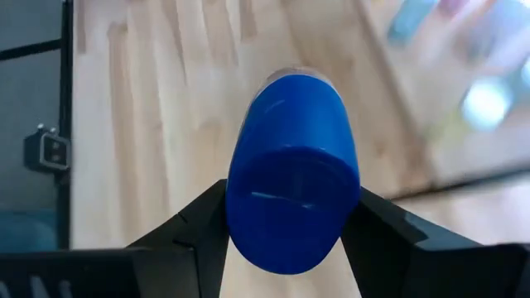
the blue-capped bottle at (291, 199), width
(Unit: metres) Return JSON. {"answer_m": 0.039}
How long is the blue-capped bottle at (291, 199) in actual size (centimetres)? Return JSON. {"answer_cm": 6.7}
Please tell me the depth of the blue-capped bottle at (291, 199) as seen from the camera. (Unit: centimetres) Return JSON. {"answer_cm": 7.7}
